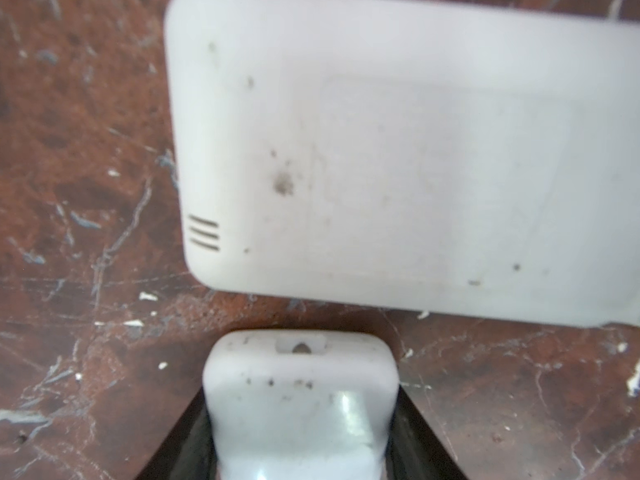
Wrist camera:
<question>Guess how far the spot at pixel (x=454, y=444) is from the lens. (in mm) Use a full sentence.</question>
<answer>From the viewpoint of this photo, the spot at pixel (x=454, y=444) is 109 mm away.</answer>
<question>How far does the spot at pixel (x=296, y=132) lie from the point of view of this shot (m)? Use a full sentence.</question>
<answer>The depth of the spot at pixel (x=296, y=132) is 0.046 m.</answer>
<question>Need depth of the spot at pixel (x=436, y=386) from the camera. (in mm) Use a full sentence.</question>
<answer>The camera sees the spot at pixel (x=436, y=386) at a depth of 96 mm.</answer>
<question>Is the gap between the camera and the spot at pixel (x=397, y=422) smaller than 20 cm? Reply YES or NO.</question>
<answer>YES</answer>
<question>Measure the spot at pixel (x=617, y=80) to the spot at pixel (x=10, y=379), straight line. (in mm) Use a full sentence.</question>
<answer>In the real scene, the spot at pixel (x=617, y=80) and the spot at pixel (x=10, y=379) are separated by 174 mm, point to point.</answer>
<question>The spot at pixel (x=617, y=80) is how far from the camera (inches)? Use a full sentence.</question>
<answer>The spot at pixel (x=617, y=80) appears at a camera distance of 1.8 in.</answer>
